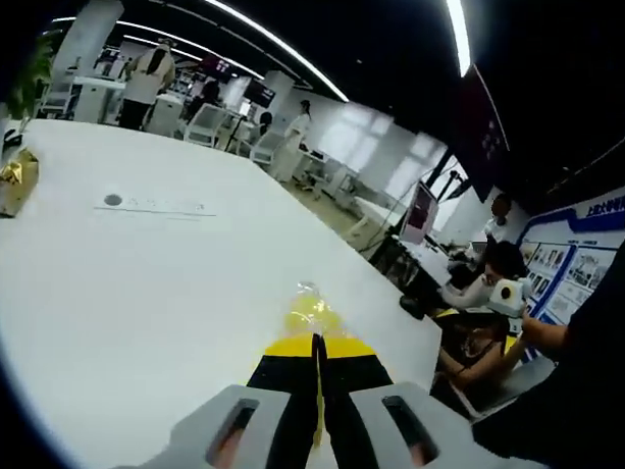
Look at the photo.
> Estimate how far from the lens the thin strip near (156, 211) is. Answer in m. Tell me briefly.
About 0.34 metres from the camera.
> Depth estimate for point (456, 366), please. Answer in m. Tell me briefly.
The camera is 0.55 metres from point (456, 366).
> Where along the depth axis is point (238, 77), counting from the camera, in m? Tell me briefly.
About 5.11 metres.
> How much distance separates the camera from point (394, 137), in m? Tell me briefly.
Its depth is about 4.36 metres.
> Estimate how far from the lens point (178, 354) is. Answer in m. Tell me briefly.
It's about 0.17 metres away.
